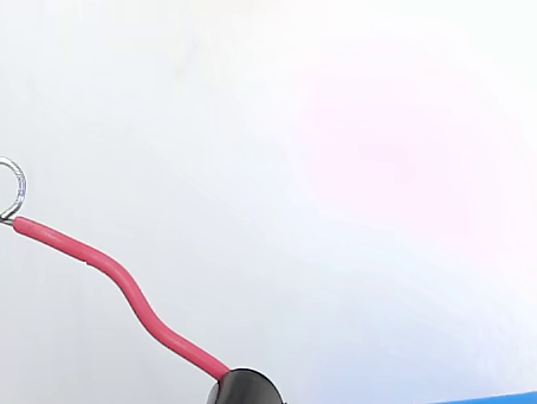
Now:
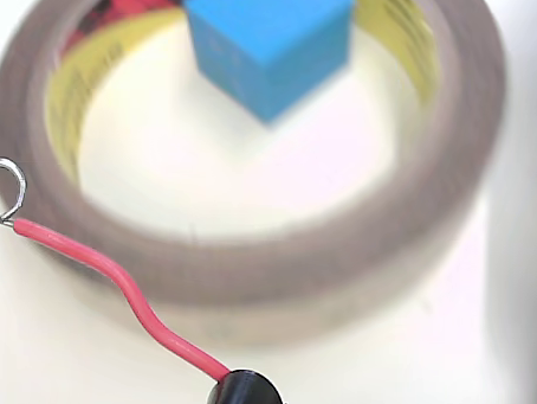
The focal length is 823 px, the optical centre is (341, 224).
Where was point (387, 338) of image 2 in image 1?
out of view
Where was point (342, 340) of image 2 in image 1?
out of view
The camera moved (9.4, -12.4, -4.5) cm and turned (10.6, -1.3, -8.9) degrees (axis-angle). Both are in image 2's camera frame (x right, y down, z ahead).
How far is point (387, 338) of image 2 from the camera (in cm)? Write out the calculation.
Match in image 1: out of view, so can't triangulate
Depth ≈ 30.8 cm
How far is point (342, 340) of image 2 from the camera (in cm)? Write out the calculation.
Match in image 1: out of view, so can't triangulate
Depth ≈ 30.7 cm
